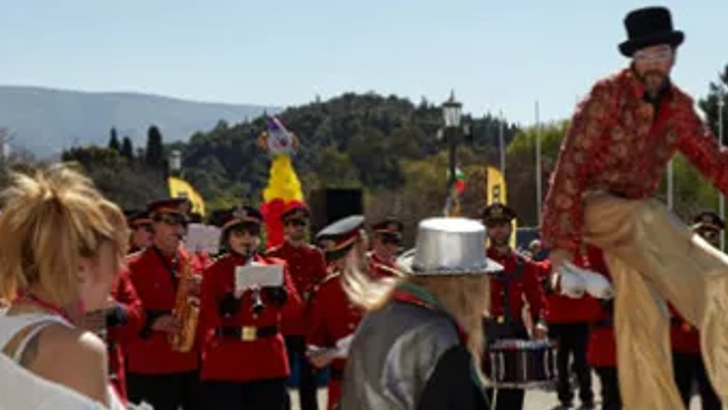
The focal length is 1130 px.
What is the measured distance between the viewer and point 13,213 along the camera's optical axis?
2800mm

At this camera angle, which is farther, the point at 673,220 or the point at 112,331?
the point at 112,331

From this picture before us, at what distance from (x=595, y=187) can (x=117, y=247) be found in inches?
111

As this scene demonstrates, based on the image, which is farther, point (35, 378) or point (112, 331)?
point (112, 331)

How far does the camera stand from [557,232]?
16.7 ft

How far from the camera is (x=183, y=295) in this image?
7.92m

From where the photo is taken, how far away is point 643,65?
16.9ft

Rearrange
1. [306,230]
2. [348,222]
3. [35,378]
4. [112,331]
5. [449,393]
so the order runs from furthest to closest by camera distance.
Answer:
[306,230] → [348,222] → [112,331] → [449,393] → [35,378]

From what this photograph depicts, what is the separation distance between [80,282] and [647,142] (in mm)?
3064

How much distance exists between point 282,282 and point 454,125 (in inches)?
592

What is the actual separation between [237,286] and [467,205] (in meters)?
40.6

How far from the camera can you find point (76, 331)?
271 cm

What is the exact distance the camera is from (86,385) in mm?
2647

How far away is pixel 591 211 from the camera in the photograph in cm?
513

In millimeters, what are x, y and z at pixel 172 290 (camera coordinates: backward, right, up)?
(-8234, -1336, -614)

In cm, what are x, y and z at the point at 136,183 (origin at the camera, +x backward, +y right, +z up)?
(-4684, -896, 81)

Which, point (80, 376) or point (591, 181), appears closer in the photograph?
point (80, 376)

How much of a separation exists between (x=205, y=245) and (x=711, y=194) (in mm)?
40923

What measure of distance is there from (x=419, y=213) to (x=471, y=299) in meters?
42.2

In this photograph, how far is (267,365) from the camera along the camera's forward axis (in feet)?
23.9

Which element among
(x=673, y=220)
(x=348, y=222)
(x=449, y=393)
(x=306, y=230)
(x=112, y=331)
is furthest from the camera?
(x=306, y=230)

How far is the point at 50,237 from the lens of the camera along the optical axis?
2768mm

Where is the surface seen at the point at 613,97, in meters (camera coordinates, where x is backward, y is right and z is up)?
(-5.14, 1.15, 0.50)
